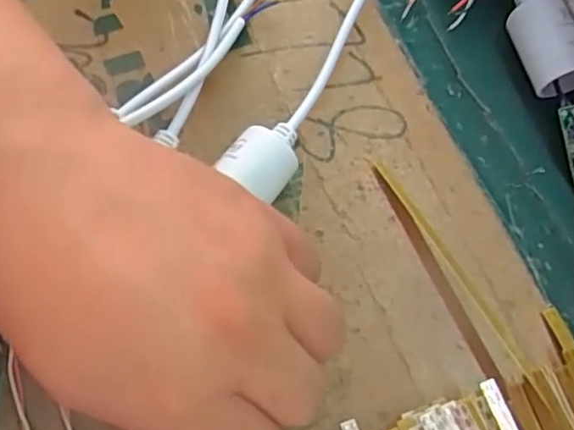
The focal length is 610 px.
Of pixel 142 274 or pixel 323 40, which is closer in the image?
pixel 142 274

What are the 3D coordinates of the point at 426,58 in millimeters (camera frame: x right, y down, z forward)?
(70, -79, 303)

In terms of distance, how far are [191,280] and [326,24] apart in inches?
7.45

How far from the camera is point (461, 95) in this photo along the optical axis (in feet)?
0.97

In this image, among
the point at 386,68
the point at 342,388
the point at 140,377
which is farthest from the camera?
the point at 386,68

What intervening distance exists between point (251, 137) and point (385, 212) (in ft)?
0.22

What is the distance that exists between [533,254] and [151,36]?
20.8 cm

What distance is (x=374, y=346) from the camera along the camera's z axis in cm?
24.9

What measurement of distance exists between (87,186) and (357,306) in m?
0.13

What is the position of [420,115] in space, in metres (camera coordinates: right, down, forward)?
(0.063, -0.047, 0.288)

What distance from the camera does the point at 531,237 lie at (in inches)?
10.68

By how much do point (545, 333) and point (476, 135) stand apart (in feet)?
0.32

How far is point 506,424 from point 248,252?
0.12 m

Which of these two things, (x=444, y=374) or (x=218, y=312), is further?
(x=444, y=374)

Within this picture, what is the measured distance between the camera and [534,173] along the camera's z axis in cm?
28.2

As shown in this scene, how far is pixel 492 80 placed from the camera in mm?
299

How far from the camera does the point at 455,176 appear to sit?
0.28m

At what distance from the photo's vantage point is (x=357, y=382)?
24.4 centimetres

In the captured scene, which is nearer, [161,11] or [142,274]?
[142,274]

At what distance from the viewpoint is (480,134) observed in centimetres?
29.0

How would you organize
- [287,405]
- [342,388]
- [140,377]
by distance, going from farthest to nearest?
1. [342,388]
2. [287,405]
3. [140,377]

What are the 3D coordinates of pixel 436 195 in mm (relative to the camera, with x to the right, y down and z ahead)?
(67, -9, 273)

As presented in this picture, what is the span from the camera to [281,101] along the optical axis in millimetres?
289
